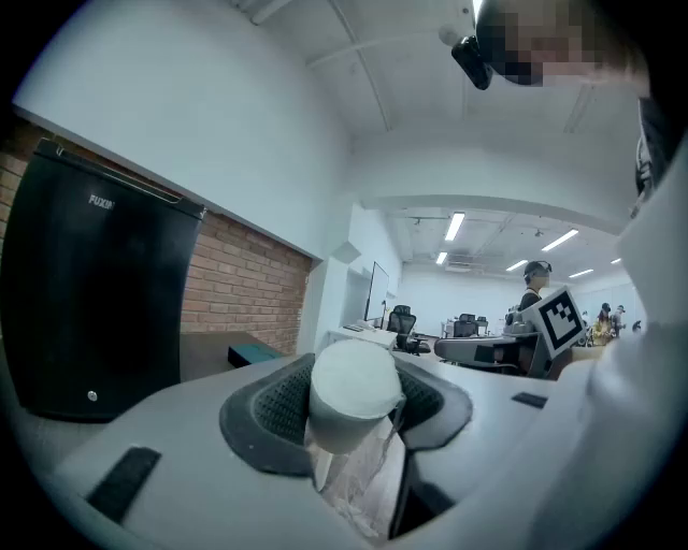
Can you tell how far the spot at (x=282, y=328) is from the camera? Estimated at 1.27 m.
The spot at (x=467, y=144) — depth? The spot at (x=467, y=144) sits about 1.22 m away.
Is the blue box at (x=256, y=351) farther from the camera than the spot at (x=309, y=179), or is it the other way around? The spot at (x=309, y=179) is the farther one.
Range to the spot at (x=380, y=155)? Maybe 1.62 m.
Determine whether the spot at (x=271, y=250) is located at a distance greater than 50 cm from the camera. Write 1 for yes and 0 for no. 1
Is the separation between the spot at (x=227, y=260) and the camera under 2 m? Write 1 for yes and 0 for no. 1
